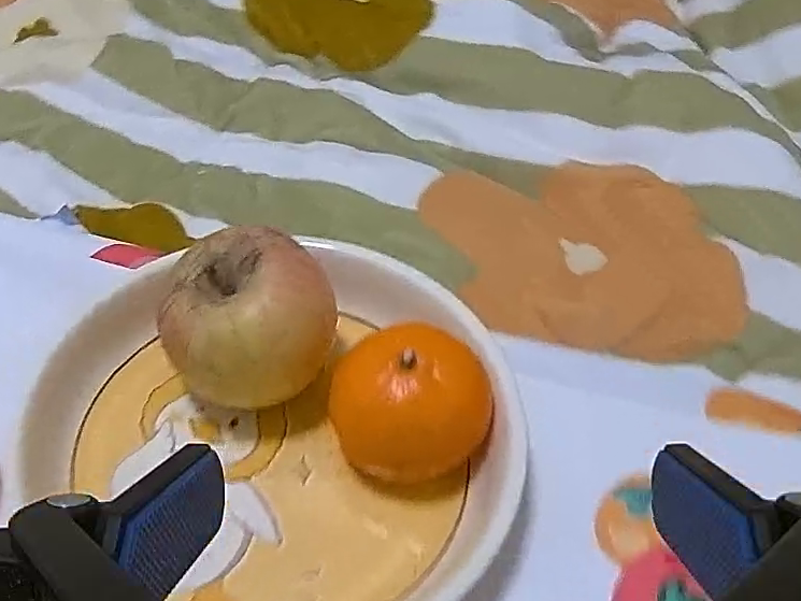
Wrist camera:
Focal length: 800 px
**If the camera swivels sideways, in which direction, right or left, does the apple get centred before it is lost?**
left

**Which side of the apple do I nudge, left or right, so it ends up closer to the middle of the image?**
left

